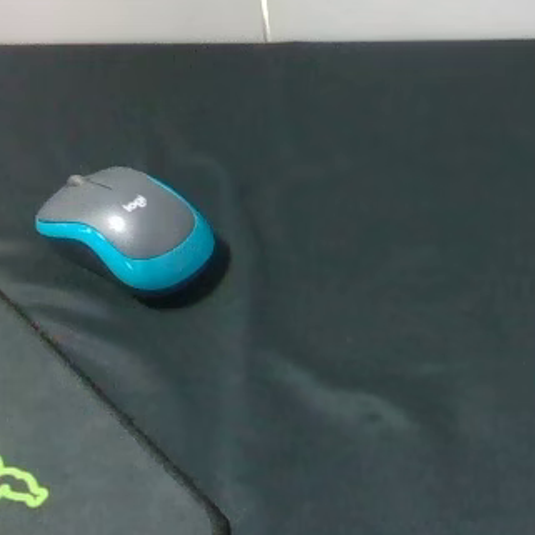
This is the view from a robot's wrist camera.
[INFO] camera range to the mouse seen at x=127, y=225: 0.465 m
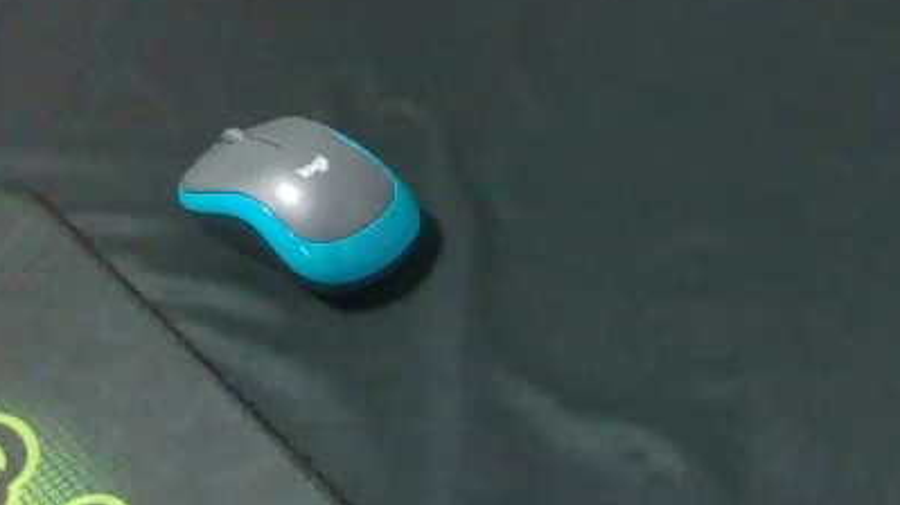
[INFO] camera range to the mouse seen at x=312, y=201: 0.464 m
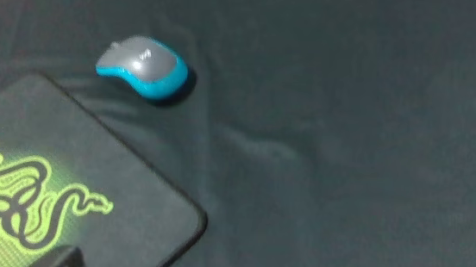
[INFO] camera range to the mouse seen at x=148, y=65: 0.465 m
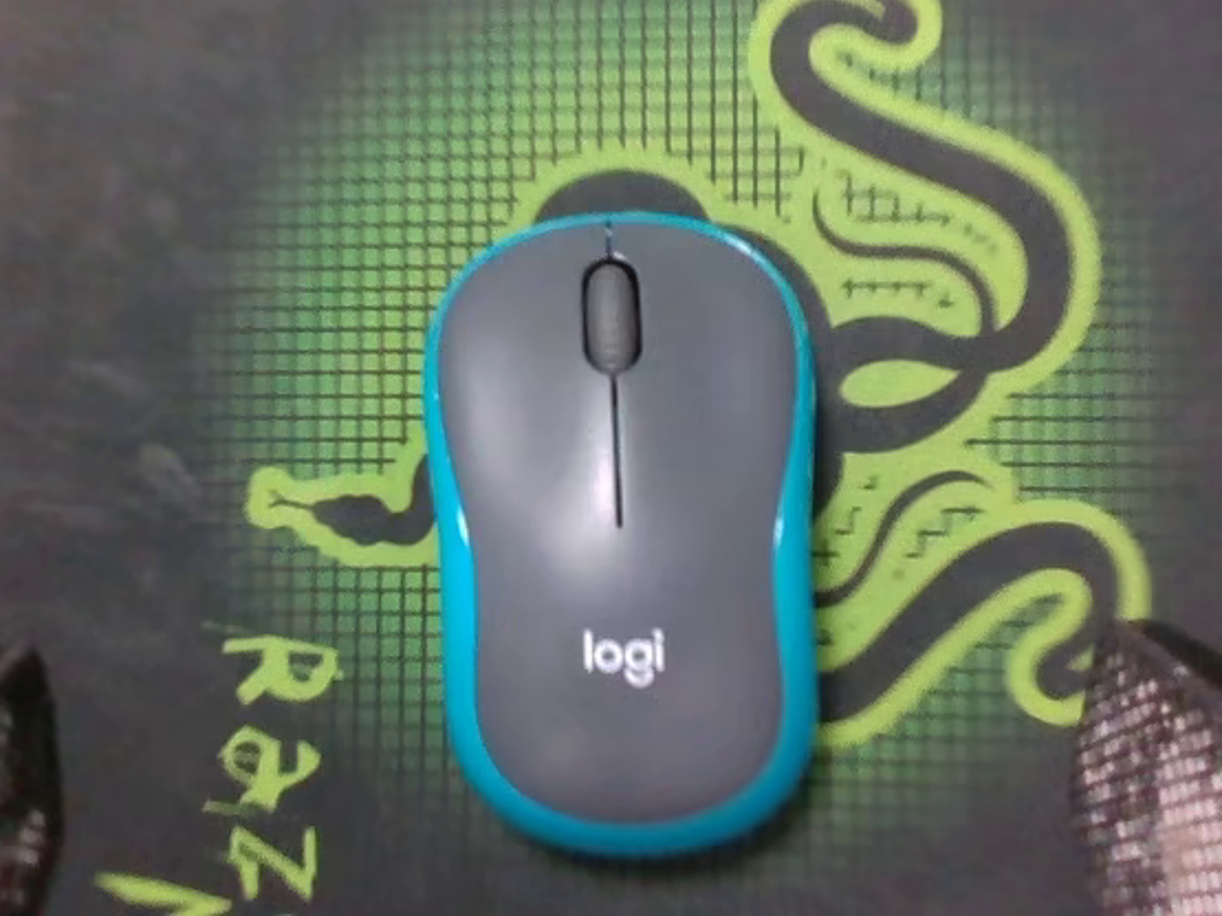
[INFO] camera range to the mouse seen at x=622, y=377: 0.185 m
